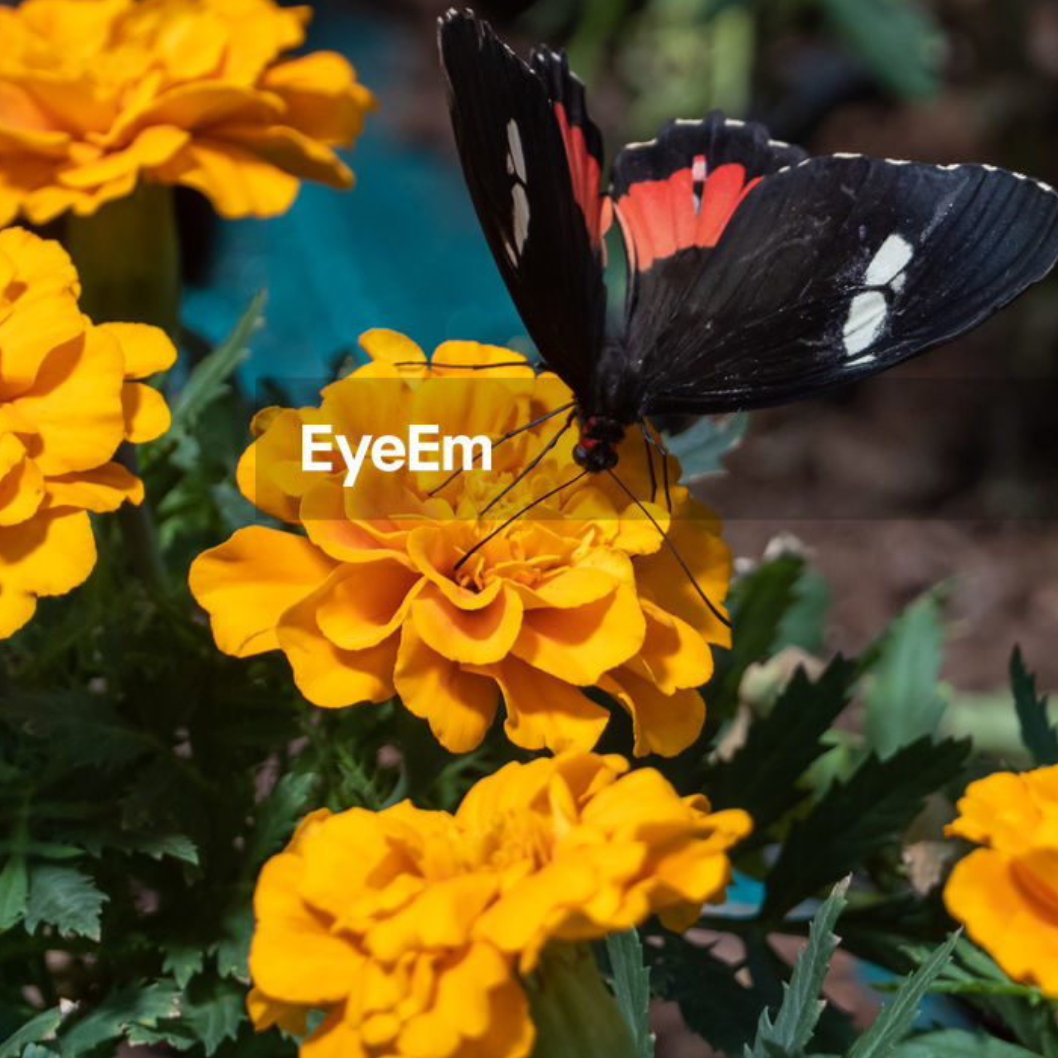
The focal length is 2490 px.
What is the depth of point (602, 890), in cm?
20.9
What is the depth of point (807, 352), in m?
0.26
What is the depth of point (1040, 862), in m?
0.21
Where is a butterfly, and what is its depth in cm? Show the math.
Pixel: (723, 247)
Edge pixels: (473, 201), (1042, 277)
Size in the image = √((1042 - 473)² + (277 - 201)²) = 574 px
True size ≈ 6.1 cm
Distance from the camera = focal length × true size / size in the image = 2490 × 6.1 / 574 = 26.5 cm
